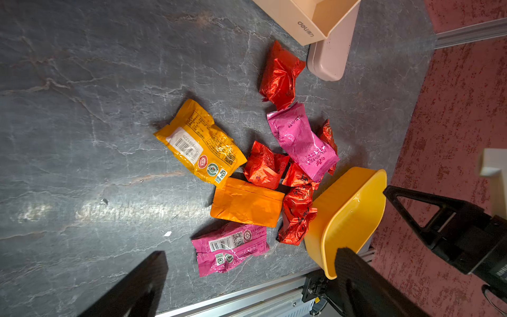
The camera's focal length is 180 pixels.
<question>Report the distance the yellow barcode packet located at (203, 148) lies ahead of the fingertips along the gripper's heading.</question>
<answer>Estimated 120 millimetres.</answer>
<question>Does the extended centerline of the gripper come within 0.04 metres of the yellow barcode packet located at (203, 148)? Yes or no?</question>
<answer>no</answer>
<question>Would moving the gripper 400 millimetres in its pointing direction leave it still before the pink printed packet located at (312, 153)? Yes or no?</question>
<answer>no</answer>
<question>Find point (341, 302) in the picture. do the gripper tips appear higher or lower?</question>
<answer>In the picture, the gripper tips appear higher than point (341, 302).</answer>
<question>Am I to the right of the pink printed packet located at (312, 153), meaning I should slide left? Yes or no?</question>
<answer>no</answer>
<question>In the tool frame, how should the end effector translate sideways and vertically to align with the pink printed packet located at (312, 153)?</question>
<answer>The gripper should go 94 millimetres right and 30 millimetres down.</answer>
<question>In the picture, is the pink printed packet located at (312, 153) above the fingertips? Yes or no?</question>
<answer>Yes.</answer>
